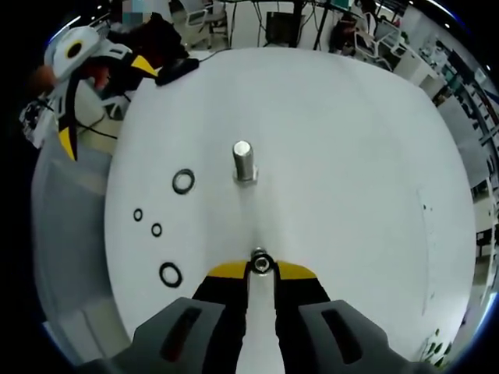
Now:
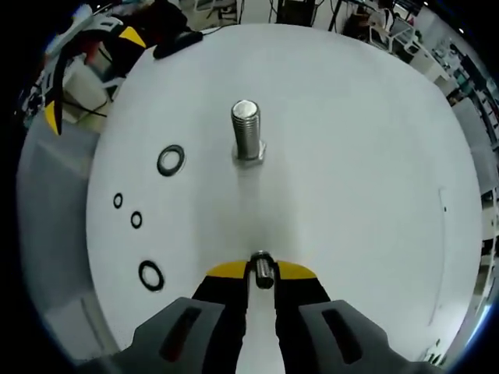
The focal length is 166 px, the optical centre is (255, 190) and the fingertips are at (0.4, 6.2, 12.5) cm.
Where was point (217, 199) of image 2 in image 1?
[223, 212]
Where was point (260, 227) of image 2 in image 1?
[258, 233]
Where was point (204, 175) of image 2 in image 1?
[212, 193]
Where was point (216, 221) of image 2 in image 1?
[223, 229]
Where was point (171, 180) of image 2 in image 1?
[186, 197]
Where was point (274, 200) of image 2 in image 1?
[267, 211]
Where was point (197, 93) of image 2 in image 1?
[199, 121]
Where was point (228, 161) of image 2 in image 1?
[230, 181]
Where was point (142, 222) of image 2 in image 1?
[162, 231]
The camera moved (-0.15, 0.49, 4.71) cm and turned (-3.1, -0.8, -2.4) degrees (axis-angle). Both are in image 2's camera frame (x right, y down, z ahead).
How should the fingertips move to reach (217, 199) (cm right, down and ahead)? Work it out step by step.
In image 1: (223, 212)
Lens distortion: small
Corrected for the turn = (223, 212) rotated by (3.1, 0.8, 2.4) degrees = (225, 202)
Disparity in x = 225 − 217 = 8 px, too small to triangulate
Depth by eye ≈ 14.6 cm
Right of the camera = (x − centre x) × depth ÷ focal length = (217 − 255) × 14.6 ÷ 166 = -3.3 cm
Down from the camera = (y − centre y) × depth ÷ focal length = (199 − 190) × 14.6 ÷ 166 = 0.8 cm
From the fingertips = (right, down, depth) − fingertips = (-3.3, 0.8, 14.6) − (0.4, 6.2, 12.5) = (-3.7, -5.4, 2.1) cm
If I closed now, would that point be between the fingertips? no
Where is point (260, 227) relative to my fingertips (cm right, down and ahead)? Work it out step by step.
In image 1: (258, 233)
Lens distortion: small
Corrected for the turn = (258, 233) rotated by (3.1, 0.8, 2.4) degrees = (259, 224)
Disparity in y = 224 − 227 = -3 px, too small to triangulate
Depth by eye ≈ 14.0 cm
Right of the camera = (x − centre x) × depth ÷ focal length = (260 − 255) × 14.0 ÷ 166 = 0.4 cm
Down from the camera = (y − centre y) × depth ÷ focal length = (227 − 190) × 14.0 ÷ 166 = 3.1 cm
From the fingertips = (right, down, depth) − fingertips = (0.4, 3.1, 14.0) − (0.4, 6.2, 12.5) = (0.0, -3.1, 1.5) cm
If I closed now, would that point be between the fingertips? no
